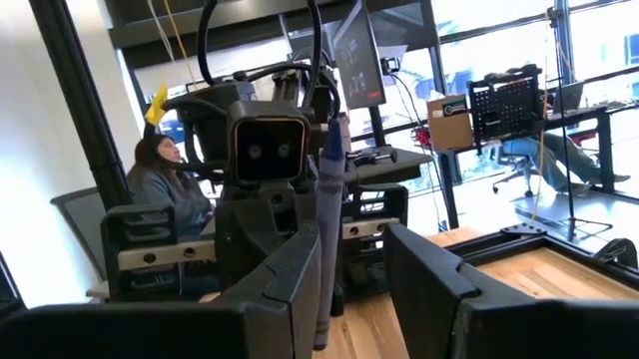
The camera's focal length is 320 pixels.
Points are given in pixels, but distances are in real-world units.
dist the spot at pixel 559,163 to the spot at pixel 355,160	2.45 m
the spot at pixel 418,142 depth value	2.83 m
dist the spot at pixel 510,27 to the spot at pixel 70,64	4.21 m
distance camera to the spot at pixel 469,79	3.59 m
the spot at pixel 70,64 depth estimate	0.49 m
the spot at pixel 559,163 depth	2.72 m
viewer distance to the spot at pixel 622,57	3.80 m
